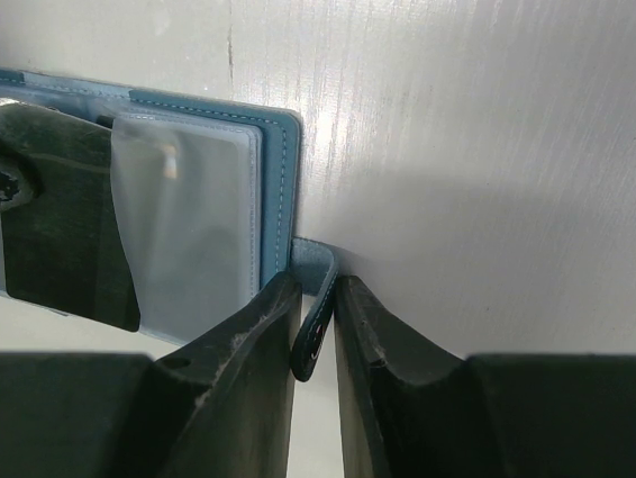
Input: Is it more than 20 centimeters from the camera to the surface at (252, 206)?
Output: no
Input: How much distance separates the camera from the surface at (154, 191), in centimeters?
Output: 14.7 centimeters
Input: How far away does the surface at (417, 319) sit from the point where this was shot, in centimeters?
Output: 14.8 centimeters
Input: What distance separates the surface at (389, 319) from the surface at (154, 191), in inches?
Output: 3.6 inches
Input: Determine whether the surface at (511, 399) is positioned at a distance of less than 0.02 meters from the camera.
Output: no
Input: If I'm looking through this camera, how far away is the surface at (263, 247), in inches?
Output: 5.8 inches
